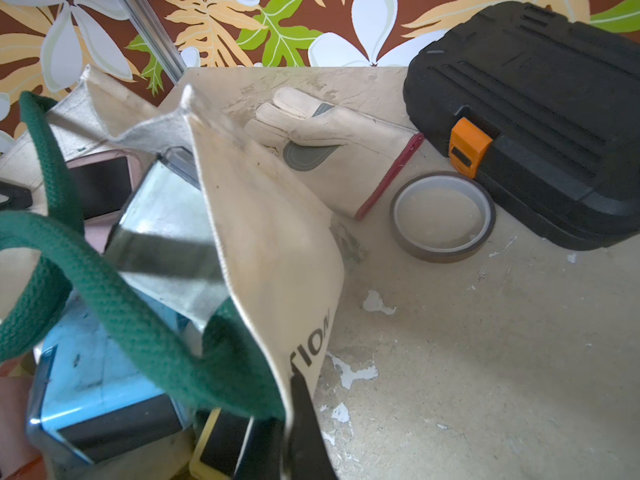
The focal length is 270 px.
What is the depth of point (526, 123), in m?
0.22
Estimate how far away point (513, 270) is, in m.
0.24
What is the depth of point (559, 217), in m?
0.21
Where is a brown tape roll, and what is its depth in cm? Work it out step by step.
Pixel: (449, 181)
Edges: (442, 171), (442, 263)
Size in the image = 263 - 171 = 92 px
Physical size ≈ 9.3 cm
Depth = focal length × physical size / size in the image = 270 × 9.3 / 92 = 27.3 cm
